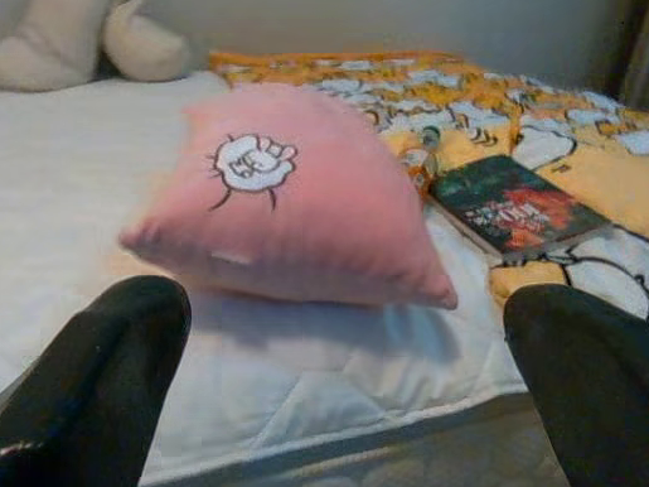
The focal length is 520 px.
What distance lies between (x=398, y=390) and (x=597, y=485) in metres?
0.36

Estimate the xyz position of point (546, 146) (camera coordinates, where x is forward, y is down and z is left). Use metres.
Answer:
(0.706, -0.130, -0.300)

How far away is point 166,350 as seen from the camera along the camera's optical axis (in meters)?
0.09

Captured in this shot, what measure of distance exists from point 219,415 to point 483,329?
245 mm

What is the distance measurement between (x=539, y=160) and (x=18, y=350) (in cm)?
62.7

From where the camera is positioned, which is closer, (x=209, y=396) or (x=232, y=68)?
(x=209, y=396)

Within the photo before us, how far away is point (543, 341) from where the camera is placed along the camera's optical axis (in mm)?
92

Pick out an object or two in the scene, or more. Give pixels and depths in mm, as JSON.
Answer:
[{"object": "dark green book", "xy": [513, 206], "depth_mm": 598}]

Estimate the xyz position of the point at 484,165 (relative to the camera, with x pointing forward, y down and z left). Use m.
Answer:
(0.686, -0.102, -0.211)

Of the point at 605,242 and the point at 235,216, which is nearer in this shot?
the point at 235,216

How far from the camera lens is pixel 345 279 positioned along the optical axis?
15.69 inches

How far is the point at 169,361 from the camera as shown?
0.09m

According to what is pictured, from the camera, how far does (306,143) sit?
456mm

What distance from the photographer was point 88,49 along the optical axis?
1168 mm

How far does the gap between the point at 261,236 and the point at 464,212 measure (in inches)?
11.79

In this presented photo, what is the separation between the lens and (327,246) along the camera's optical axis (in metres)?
0.39

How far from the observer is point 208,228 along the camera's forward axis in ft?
1.25

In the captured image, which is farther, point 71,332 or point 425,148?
point 425,148
